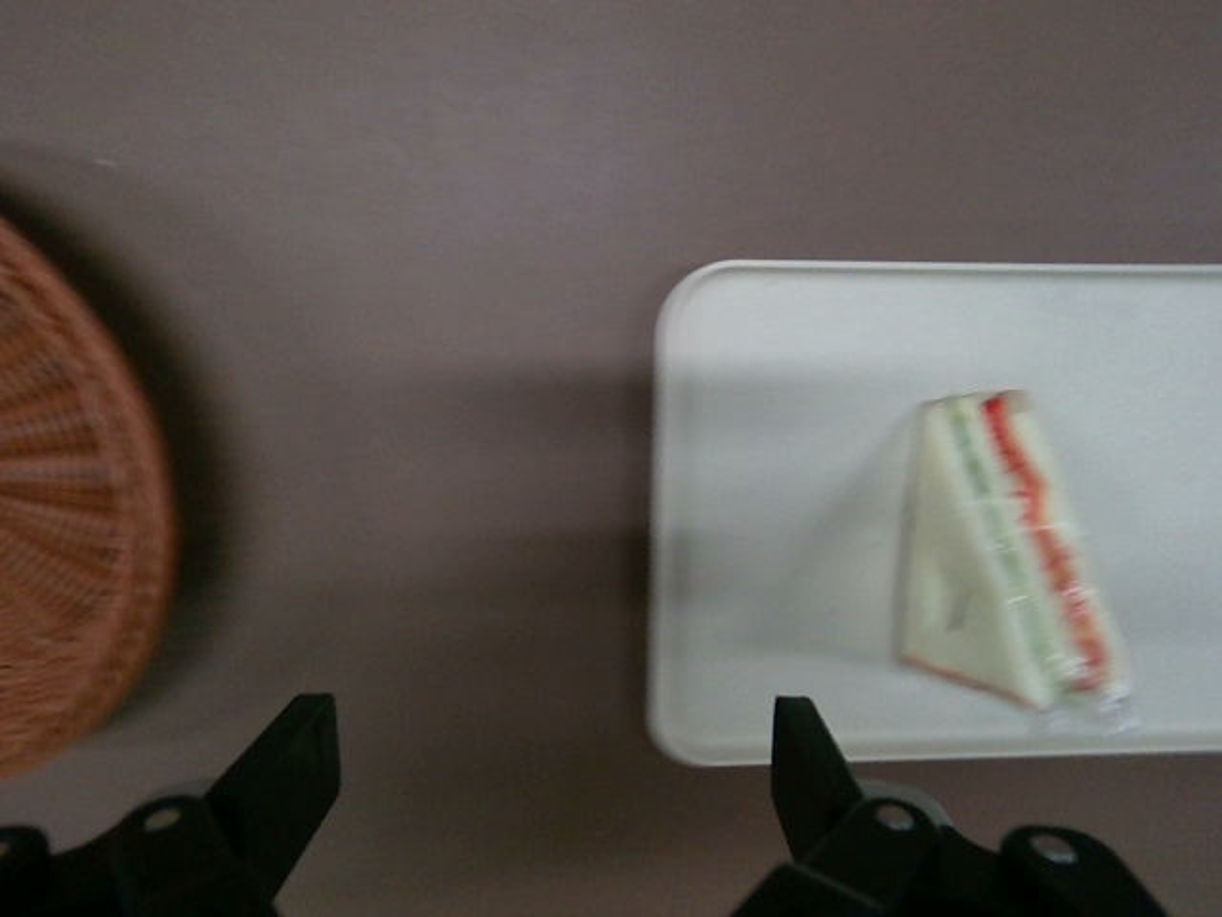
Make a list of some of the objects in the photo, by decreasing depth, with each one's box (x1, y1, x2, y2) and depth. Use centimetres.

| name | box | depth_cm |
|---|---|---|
| white tray | [649, 262, 1222, 764] | 35.8 |
| brown wicker basket | [0, 222, 178, 776] | 34.8 |
| wrapped sandwich | [901, 392, 1130, 711] | 29.5 |

